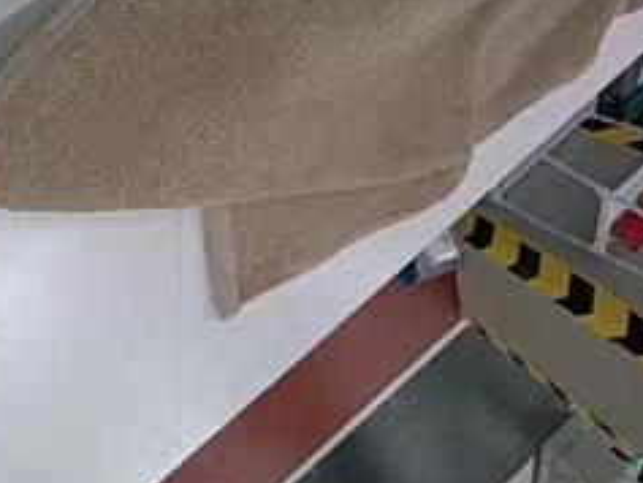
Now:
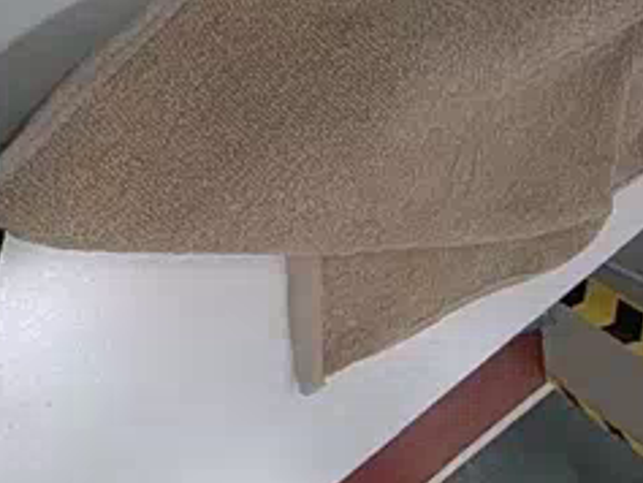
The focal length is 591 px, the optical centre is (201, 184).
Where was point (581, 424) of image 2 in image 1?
[490, 355]
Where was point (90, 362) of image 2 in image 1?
[36, 297]
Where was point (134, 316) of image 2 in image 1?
[72, 256]
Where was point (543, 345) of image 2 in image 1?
[458, 286]
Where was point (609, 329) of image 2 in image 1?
[512, 268]
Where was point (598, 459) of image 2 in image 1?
[505, 386]
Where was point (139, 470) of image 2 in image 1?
[82, 390]
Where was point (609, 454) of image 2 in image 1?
[515, 381]
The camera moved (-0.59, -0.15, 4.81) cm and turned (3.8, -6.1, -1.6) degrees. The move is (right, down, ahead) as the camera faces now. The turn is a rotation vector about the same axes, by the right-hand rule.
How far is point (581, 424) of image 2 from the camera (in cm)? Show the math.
Same point in image 1: (490, 355)
Lens distortion: small
Without the rotation = (490, 355) rotated by (-3.8, 6.1, 1.6) degrees = (575, 420)
Shift in x = 575 - 581 = -6 px, too small to triangulate
Depth ≈ 300.4 cm
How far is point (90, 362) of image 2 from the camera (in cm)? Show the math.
Same point in image 1: (36, 297)
Lens distortion: small
Without the rotation = (36, 297) rotated by (-3.8, 6.1, 1.6) degrees = (97, 331)
Shift in y = 331 - 362 = -31 px
Pixels from centre = 331 - 184 = 147 px
Depth = (focal length × move down - pixels from centre × move ahead) / shift = (591 × (-0.15) - 147 × 4.81) / (-31) = (-88.65 - 707.07) / (-31) = -795.72 / (-31) = 25.7 cm
